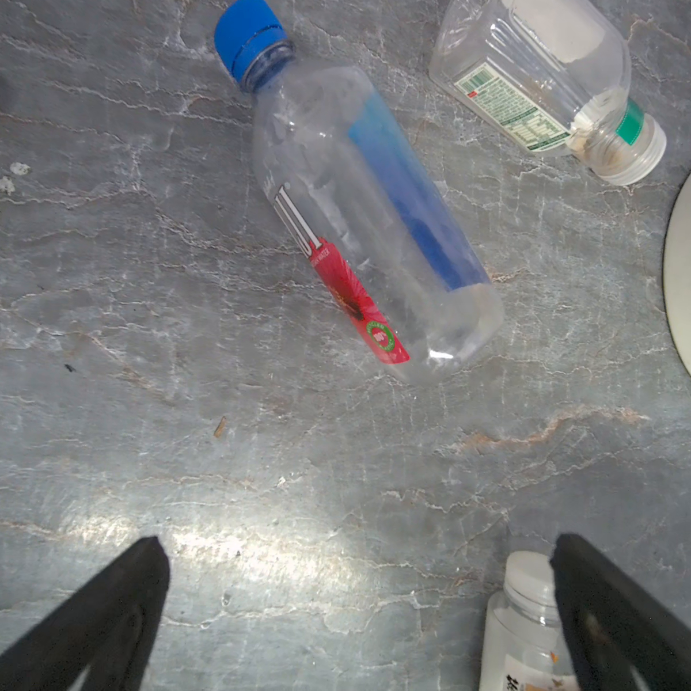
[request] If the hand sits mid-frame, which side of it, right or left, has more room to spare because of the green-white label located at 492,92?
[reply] Left.
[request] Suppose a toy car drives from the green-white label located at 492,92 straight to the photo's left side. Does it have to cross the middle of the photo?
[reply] Yes.
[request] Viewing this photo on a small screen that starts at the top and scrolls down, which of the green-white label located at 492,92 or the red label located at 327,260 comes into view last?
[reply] The red label.
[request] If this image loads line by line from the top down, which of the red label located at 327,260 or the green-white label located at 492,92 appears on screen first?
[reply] The green-white label.
